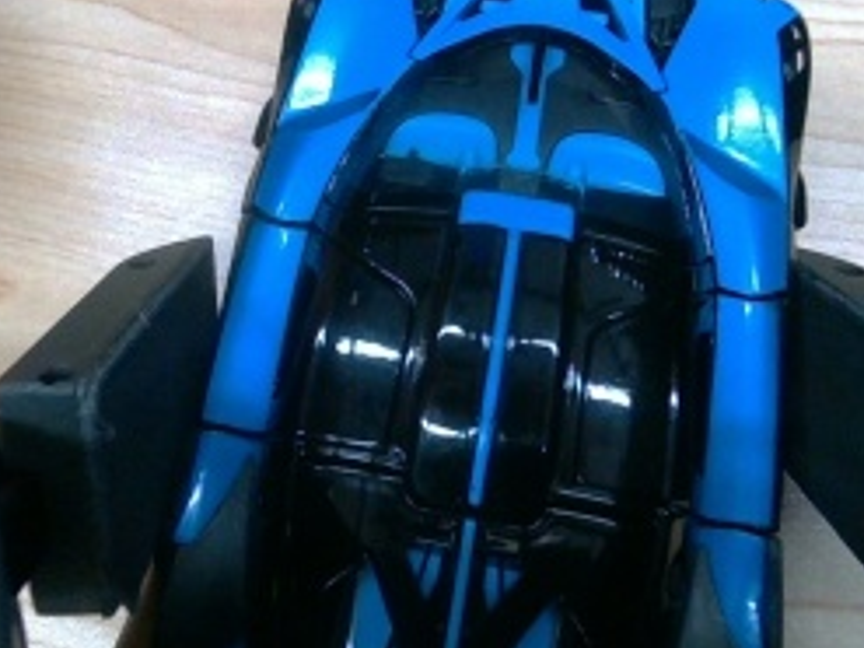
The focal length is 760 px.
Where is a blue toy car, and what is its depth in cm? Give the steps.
Location: (480, 499)
Endpoints: (232, 276), (781, 304)
Size in pixels = sqrt((781 - 232)^2 + (304 - 276)^2) = 550 px
Real size ≈ 5.6 cm
Depth = focal length * real size / size in pixels = 760 * 5.6 / 550 = 7.7 cm
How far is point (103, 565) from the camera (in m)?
0.065
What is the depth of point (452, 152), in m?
0.083
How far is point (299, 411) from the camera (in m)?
0.076
